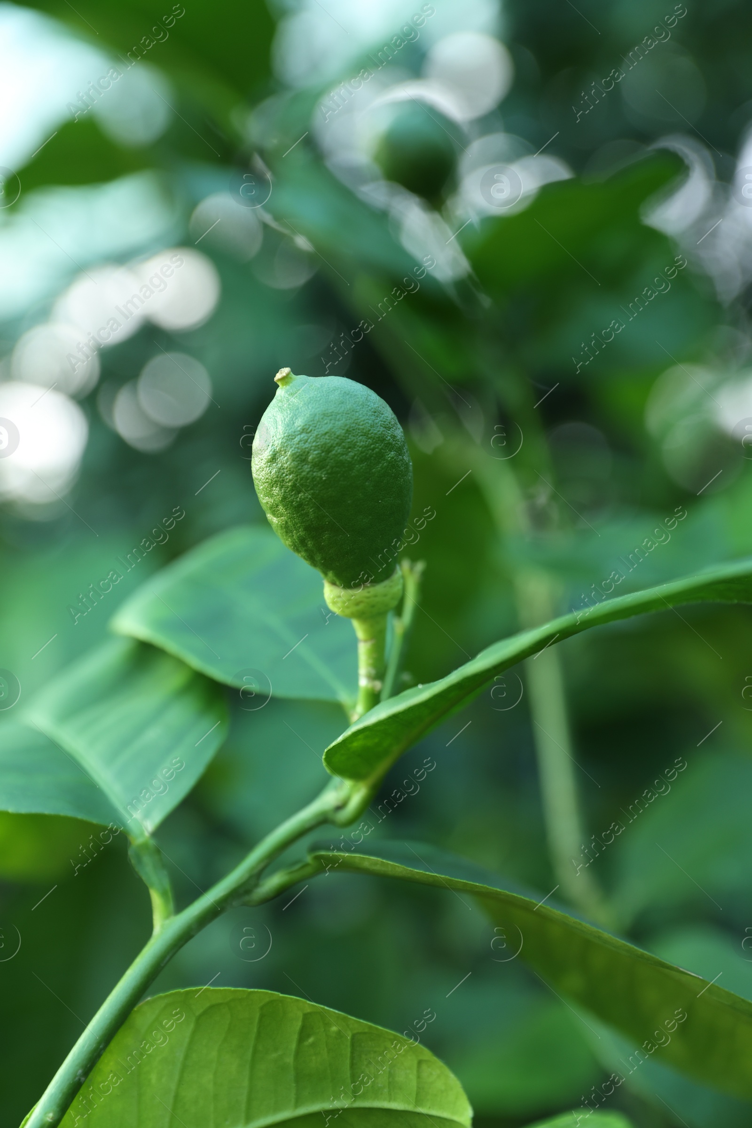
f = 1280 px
How far does the spot at (351, 548) lie from the point of view of this shot (cm)? Digits only.

16.6

What distance is the green leaf at pixel (247, 619) from the camera at (cm)? Digits only.

23.5

How far do you reckon the green lime at pixel (335, 476) is from the fruit stalk at pixel (370, 661) (cm)? Digits only.

3.2

Along the viewing direction, how far away is the fruit stalk at pixel (370, 661) (cm)? Digits only.

18.0

Could you estimate how far the fruit calyx at pixel (364, 598) is from the camera (cm)? Digits only.

17.3

How far off is the green lime at pixel (335, 476) from whoever took this picture (cm)? Digits only.

16.1

